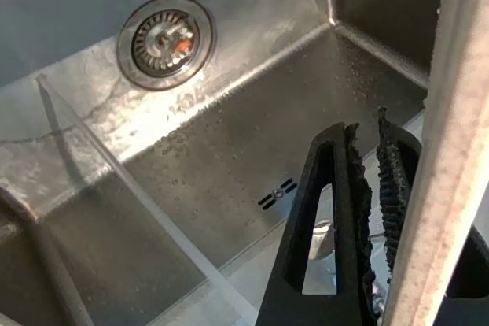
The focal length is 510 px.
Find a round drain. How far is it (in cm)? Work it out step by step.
Pixel: (165, 37)
Edges: (118, 42), (211, 42)
Size in pixels = 211 - 118 = 93 px
Physical size: about 11.3 cm
Distance from the camera = focal length * physical size / size in pixels = 510 * 11.3 / 93 = 62.0 cm
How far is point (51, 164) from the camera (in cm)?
57.1
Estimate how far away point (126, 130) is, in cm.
60.9
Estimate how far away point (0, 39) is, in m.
0.465
